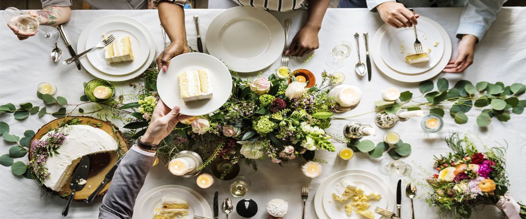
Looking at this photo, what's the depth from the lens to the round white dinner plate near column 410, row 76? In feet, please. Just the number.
4.0
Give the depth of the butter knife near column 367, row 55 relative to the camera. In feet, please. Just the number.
4.0
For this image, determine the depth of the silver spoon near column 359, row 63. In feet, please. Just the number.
4.0
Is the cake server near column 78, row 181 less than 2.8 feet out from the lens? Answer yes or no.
no
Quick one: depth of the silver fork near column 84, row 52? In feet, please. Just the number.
3.8
